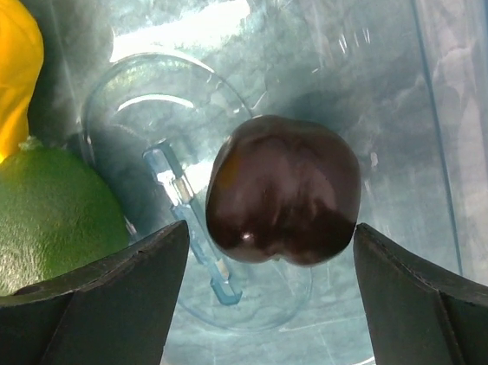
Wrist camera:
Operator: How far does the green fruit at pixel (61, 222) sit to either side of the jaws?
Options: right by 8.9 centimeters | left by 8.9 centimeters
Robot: left by 8.9 centimeters
